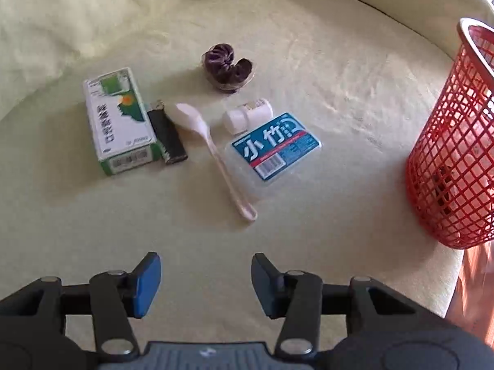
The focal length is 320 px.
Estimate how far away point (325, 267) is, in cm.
25.5
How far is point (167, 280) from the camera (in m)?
0.25
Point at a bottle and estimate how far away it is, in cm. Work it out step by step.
Pixel: (248, 116)
Edge pixels: (223, 125), (271, 108)
Size in the image = √((271 - 223)² + (125 - 108)²) = 51 px
Physical size ≈ 5.1 cm
Depth = focal length × physical size / size in the image = 320 × 5.1 / 51 = 32.0 cm
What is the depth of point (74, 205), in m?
0.28
